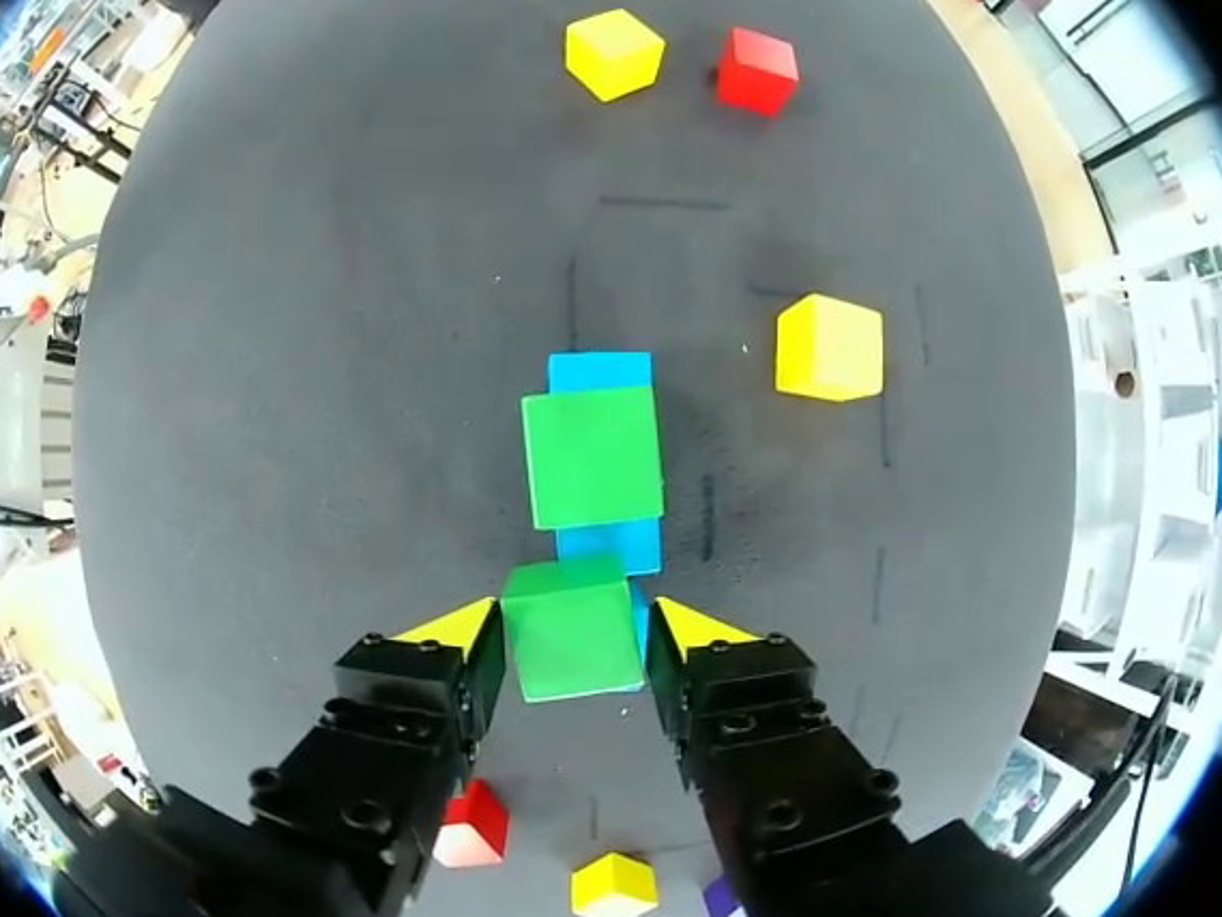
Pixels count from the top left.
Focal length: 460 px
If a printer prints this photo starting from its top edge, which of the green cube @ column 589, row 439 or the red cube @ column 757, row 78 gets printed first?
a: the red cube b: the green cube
a: the red cube
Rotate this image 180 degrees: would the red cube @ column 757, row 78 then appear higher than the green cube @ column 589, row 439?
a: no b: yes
a: no
